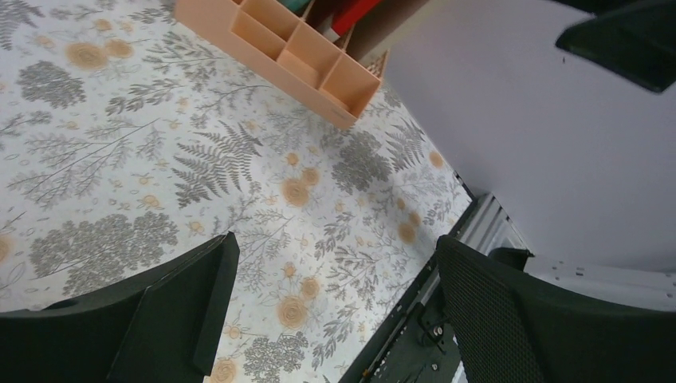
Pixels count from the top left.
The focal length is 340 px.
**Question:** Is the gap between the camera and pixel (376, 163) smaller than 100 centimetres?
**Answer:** yes

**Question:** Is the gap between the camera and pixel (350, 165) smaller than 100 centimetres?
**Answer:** yes

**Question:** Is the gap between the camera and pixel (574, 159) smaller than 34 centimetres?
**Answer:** no

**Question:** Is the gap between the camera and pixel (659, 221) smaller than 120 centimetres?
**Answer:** yes

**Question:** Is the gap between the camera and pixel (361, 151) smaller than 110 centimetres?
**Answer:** yes

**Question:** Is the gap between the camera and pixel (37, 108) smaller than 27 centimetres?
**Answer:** no

